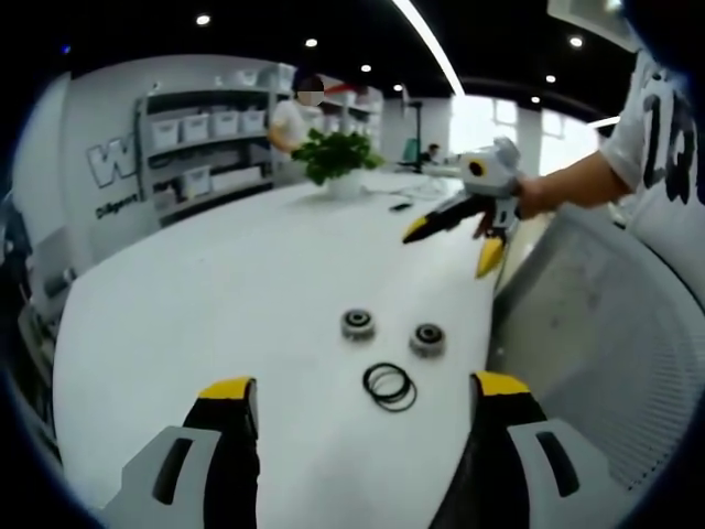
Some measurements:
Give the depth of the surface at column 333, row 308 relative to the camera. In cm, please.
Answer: The surface at column 333, row 308 sits about 32.4cm away.
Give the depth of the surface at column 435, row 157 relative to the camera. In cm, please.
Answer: The surface at column 435, row 157 sits about 434.9cm away.
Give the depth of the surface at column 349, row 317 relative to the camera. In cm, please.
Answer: The surface at column 349, row 317 sits about 27.5cm away.
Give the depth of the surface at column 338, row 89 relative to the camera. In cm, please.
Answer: The surface at column 338, row 89 sits about 295.5cm away.
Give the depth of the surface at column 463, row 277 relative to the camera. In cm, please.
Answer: The surface at column 463, row 277 sits about 39.1cm away.
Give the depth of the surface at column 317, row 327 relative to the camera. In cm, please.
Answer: The surface at column 317, row 327 sits about 28.7cm away.
